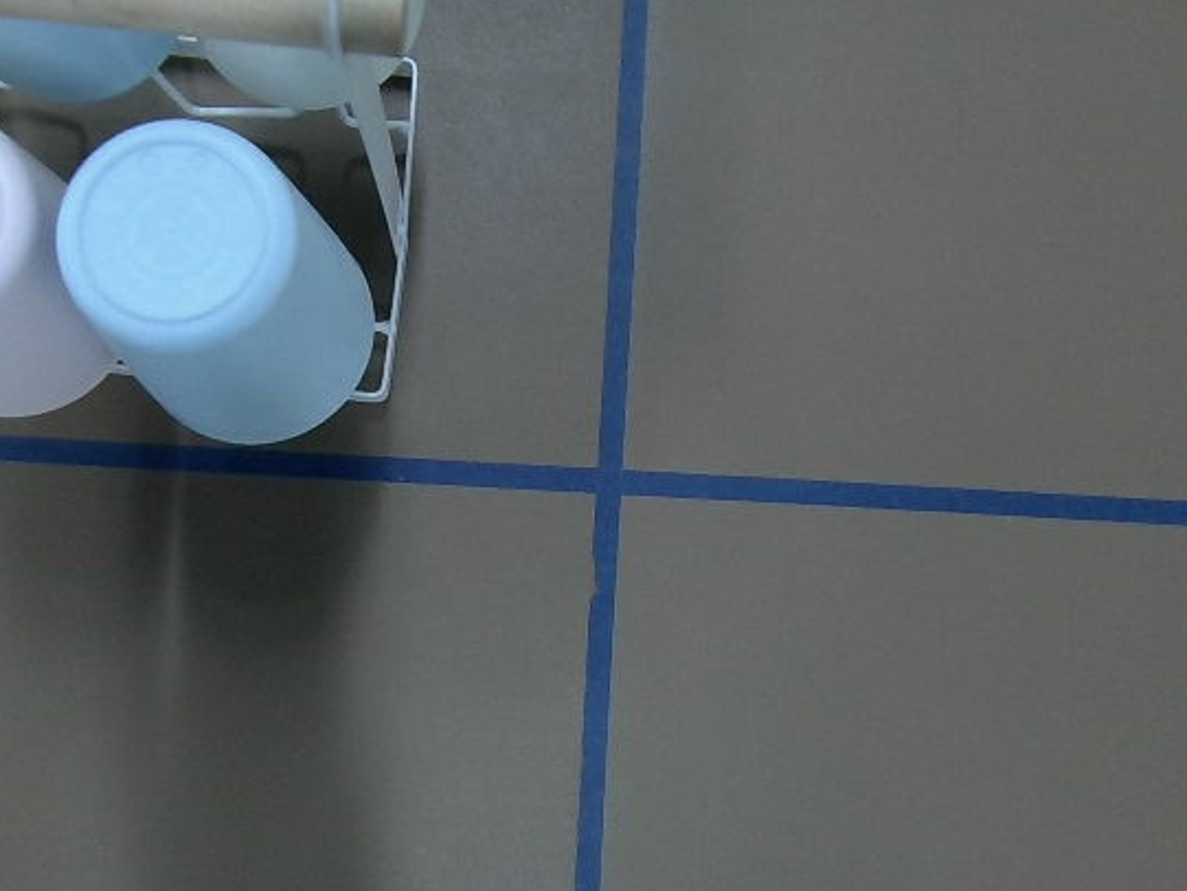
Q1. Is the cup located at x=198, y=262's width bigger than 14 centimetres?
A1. No

